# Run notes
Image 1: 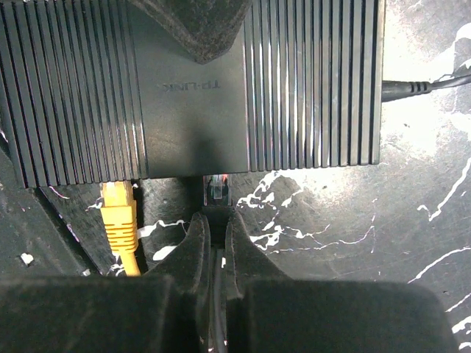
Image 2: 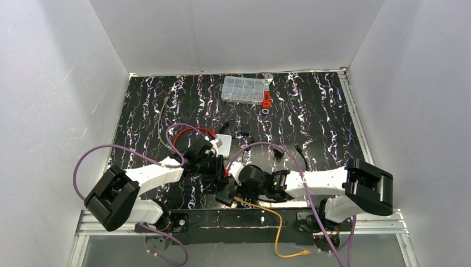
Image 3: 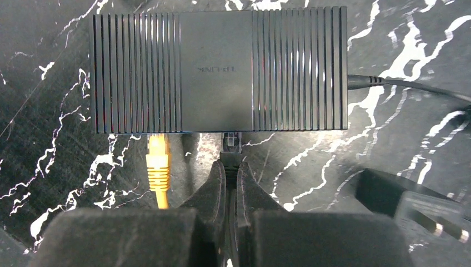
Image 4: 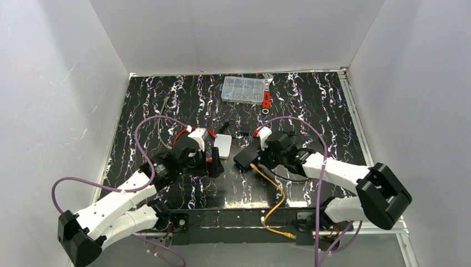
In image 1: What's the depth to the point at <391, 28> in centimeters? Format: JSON {"value_cm": 14.0}
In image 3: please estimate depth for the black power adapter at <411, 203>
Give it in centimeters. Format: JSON {"value_cm": 13.0}
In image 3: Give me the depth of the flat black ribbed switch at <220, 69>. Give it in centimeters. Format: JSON {"value_cm": 12.5}
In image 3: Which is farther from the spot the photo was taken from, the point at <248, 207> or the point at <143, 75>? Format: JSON {"value": "point at <143, 75>"}
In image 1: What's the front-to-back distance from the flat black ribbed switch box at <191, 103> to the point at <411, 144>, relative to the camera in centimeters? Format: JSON {"value_cm": 3.5}
